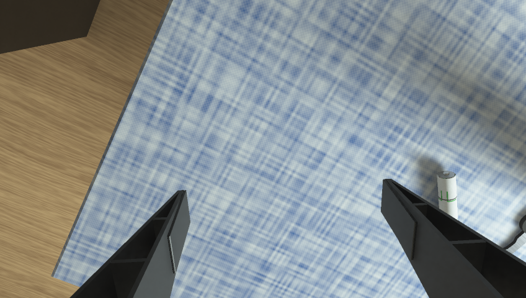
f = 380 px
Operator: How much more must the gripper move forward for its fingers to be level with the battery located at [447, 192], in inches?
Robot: Around 2.1 inches forward.
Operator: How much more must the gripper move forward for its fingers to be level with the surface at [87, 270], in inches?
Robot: Around 2.3 inches forward.
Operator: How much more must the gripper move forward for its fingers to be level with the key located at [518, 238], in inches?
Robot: Around 2.4 inches forward.
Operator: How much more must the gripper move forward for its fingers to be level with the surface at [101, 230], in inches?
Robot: Around 2.3 inches forward.
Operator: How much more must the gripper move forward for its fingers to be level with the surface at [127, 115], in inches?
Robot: Around 2.3 inches forward.
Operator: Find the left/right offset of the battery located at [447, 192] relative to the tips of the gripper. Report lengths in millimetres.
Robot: Something like 105 millimetres to the right.
